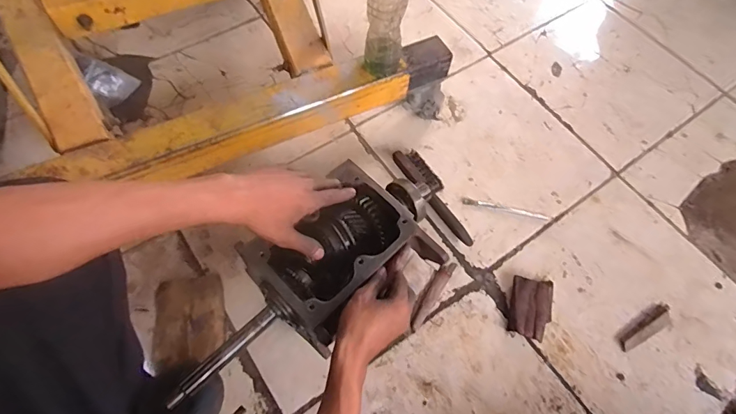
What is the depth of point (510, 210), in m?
0.84
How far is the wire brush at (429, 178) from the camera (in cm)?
82.6
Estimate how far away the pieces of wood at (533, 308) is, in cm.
74.3
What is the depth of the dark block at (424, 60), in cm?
82.1
